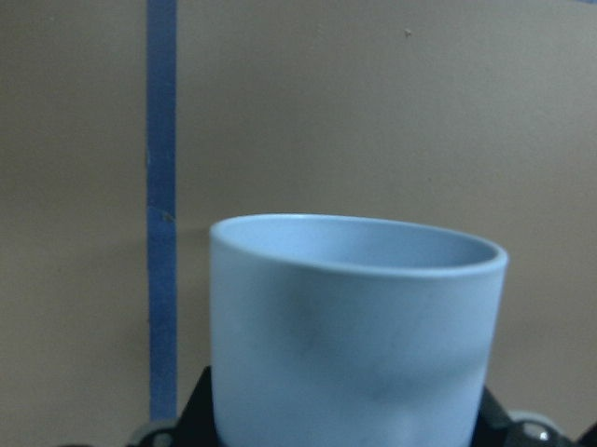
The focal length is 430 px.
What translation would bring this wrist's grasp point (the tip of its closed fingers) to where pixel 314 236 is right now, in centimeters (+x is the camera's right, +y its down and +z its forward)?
(-0.6, -5.4, 0.6)

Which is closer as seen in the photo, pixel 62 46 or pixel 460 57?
pixel 62 46

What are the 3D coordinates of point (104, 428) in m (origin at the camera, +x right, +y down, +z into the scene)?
(-0.075, 0.078, 0.165)

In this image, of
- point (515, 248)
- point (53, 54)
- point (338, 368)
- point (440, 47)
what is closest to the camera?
point (338, 368)

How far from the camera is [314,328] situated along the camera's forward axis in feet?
0.340

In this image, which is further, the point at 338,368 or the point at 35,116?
the point at 35,116

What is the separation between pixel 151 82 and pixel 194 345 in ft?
0.326

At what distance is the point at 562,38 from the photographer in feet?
0.605

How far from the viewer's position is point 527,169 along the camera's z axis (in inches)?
7.47

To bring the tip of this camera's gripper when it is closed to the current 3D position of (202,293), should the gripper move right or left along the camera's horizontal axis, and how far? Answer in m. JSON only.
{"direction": "left", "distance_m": 0.049}

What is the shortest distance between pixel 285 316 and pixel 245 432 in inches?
1.36

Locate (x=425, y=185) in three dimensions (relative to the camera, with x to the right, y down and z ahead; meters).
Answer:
(0.052, -0.016, 0.180)

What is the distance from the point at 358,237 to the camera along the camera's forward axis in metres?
0.173

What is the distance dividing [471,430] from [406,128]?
111 mm

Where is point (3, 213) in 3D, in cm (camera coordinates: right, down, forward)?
(-10.1, -0.4, 14.8)

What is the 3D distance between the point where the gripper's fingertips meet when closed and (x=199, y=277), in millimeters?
63

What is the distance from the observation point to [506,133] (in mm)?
185

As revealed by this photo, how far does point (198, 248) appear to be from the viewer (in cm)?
16.3

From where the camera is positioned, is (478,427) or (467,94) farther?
(467,94)

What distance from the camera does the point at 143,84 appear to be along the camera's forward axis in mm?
151

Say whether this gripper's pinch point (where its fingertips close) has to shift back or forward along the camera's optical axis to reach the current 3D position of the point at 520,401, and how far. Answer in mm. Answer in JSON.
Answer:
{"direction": "forward", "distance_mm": 46}

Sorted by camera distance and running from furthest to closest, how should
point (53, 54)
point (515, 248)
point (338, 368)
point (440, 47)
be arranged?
point (515, 248) > point (440, 47) > point (53, 54) > point (338, 368)

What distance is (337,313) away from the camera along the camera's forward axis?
4.04 inches

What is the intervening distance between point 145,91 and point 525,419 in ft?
0.733

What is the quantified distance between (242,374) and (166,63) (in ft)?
0.355

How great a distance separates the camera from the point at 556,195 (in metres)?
0.195
